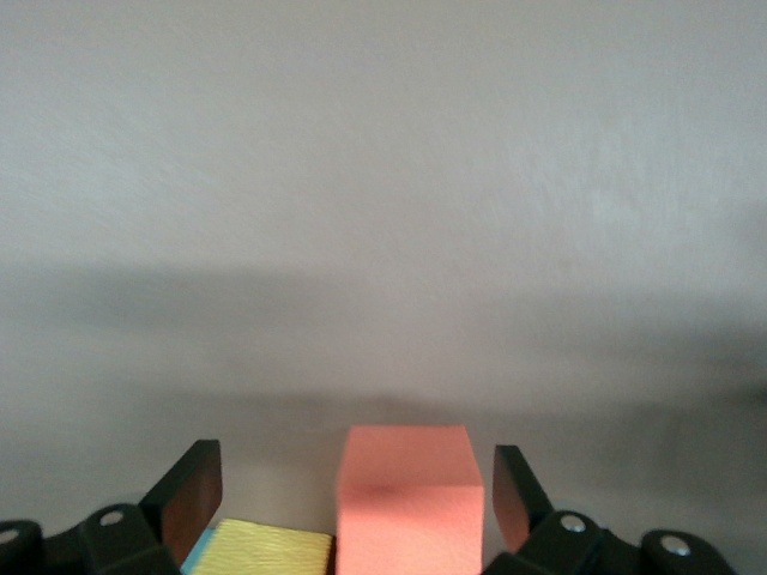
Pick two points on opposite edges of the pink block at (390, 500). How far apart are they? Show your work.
Actual span ≈ 5.6 cm
Edges: (337, 500), (483, 500)
Apparent span = 483 − 337 = 146 px
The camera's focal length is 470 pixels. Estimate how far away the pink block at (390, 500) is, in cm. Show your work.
Distance = focal length × actual span / apparent span = 470 × 5.6 / 146 = 18.0 cm
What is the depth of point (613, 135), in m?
0.226
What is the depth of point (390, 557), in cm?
17.8
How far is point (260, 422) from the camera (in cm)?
24.6
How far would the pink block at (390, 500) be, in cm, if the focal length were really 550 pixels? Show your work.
Distance = focal length × actual span / apparent span = 550 × 5.6 / 146 = 21.1 cm
